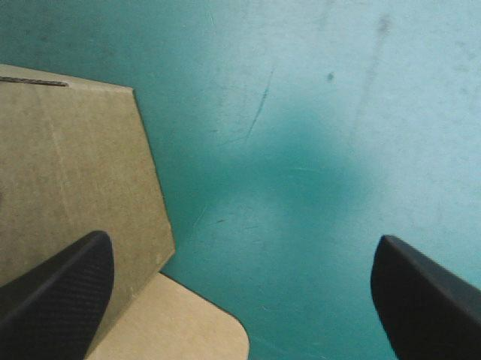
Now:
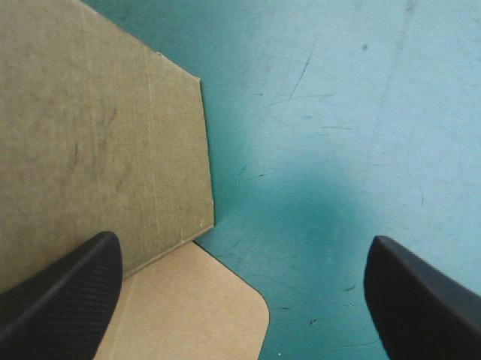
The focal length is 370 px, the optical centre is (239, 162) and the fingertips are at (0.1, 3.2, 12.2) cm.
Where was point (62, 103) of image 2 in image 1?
out of view
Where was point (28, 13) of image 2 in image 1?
out of view
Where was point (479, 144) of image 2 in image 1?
[461, 188]
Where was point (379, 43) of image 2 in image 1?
[347, 72]
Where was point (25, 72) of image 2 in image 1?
out of view
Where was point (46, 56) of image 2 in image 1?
out of view
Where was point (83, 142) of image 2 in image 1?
out of view
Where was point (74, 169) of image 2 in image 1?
out of view
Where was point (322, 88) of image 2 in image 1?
[284, 123]
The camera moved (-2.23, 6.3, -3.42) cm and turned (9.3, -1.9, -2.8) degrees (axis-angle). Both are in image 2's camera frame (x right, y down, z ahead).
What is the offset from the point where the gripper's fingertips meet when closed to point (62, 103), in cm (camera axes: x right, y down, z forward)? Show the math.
In image 1: out of view, so can't triangulate
Depth by eye: about 11.7 cm
Right of the camera = (x - centre x) * depth / focal length = (62 - 239) * 11.7 / 370 = -5.6 cm
Down from the camera = (y - centre y) * depth / focal length = (103 - 162) * 11.7 / 370 = -1.9 cm
Offset = (right, down, depth) - fingertips = (-5.6, -1.9, 11.7) - (0.1, 3.2, 12.2) = (-5.7, -5.1, -0.5) cm
Between the fingers? no
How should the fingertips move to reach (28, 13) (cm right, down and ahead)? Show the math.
In image 1: out of view, so can't triangulate
Depth by eye: about 10.5 cm
Right of the camera = (x - centre x) * depth / focal length = (28 - 239) * 10.5 / 370 = -6.0 cm
Down from the camera = (y - centre y) * depth / focal length = (13 - 162) * 10.5 / 370 = -4.2 cm
Offset = (right, down, depth) - fingertips = (-6.0, -4.2, 10.5) - (0.1, 3.2, 12.2) = (-6.1, -7.4, -1.7) cm
Between the fingers? no
